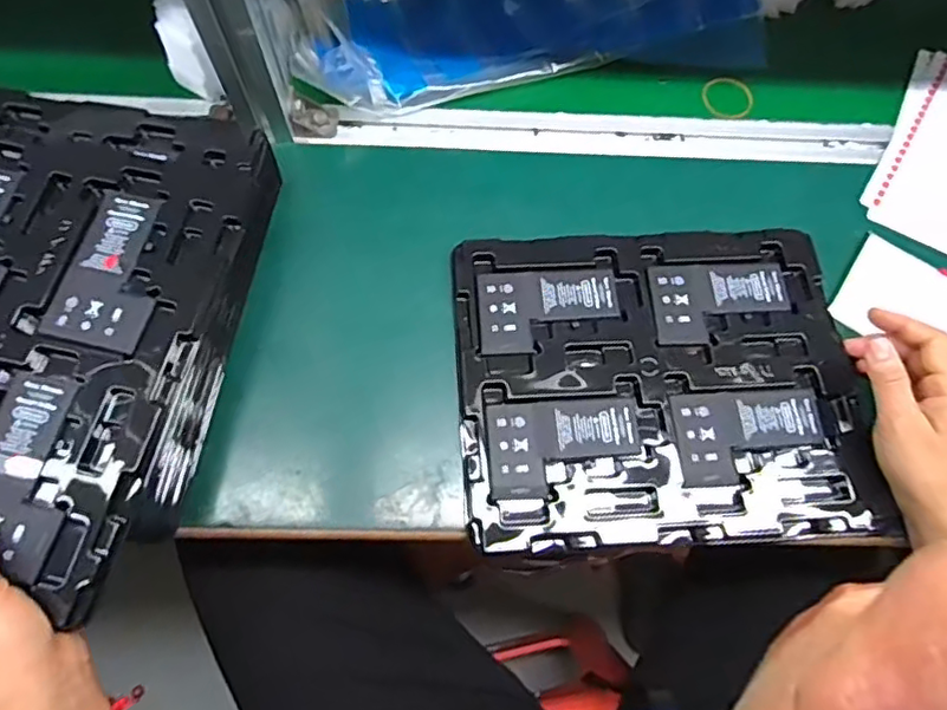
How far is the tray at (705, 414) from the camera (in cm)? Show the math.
Endpoints: (457, 399), (871, 402)
Physical size ≈ 29.1 cm
Size in pixels = √((871 − 457)² + (402 − 399)²) = 414 px
Focal length ≈ 670 px
Depth = focal length × physical size ÷ size in pixels = 670 × 29.1 ÷ 414 = 47.1 cm
